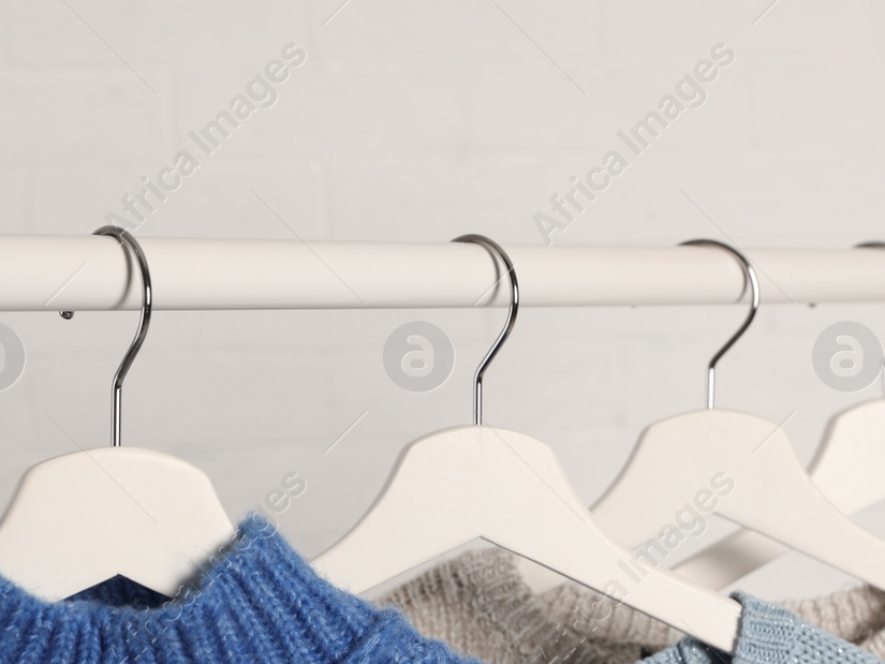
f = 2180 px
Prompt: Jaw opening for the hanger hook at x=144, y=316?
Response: 4.2 cm

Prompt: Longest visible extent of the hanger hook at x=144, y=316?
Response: 10.0 cm

